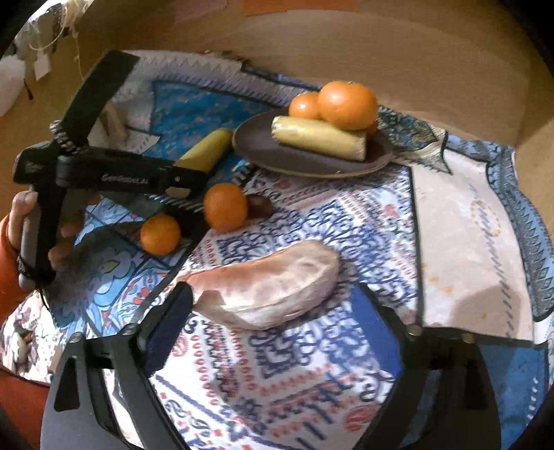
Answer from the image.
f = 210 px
line length the surface at (240, 273) to the cloth at (450, 242): 17.9 centimeters
the cloth at (450, 242) range from camera: 14.1 centimeters
closer one (the surface at (357, 195), the surface at (240, 273)): The surface at (240, 273)
depth at the surface at (332, 392): 8.2 centimeters
the surface at (125, 229) camera distance: 17.5 centimeters
which nearer the surface at (186, 260) or the surface at (199, 329): The surface at (199, 329)
estimated depth of the surface at (259, 274): 11.8 centimeters
